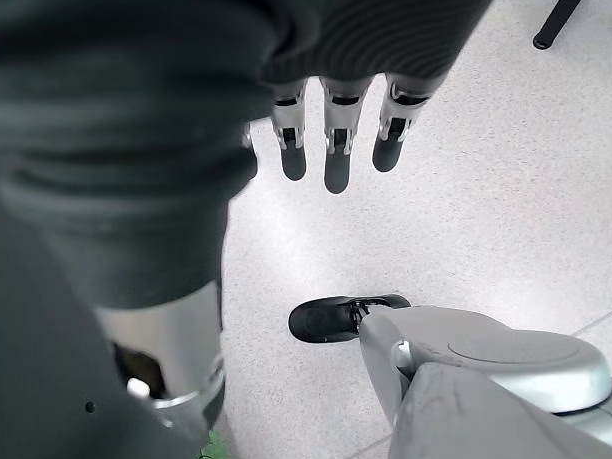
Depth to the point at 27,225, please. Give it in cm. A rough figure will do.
roughly 26 cm
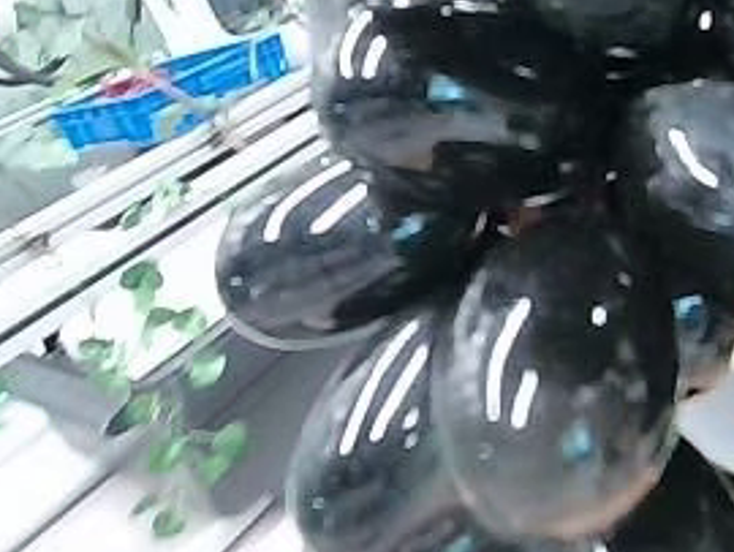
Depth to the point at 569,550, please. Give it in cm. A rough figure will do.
roughly 7 cm
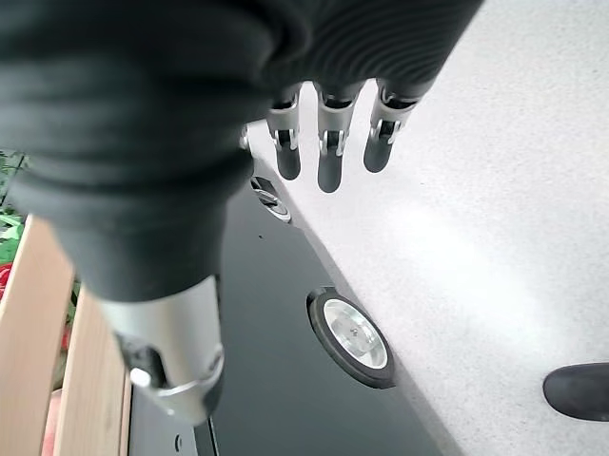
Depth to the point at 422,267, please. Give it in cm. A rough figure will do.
roughly 63 cm
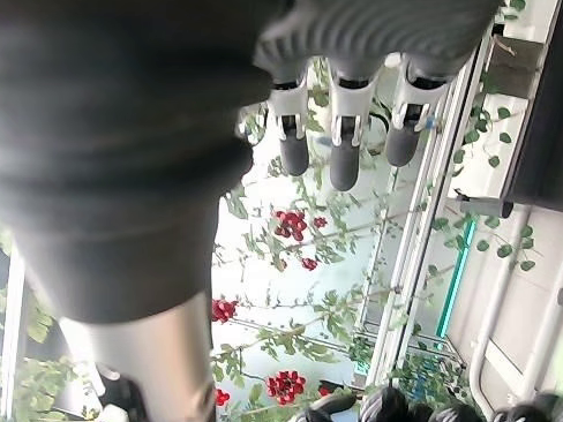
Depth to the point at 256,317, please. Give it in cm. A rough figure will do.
roughly 100 cm
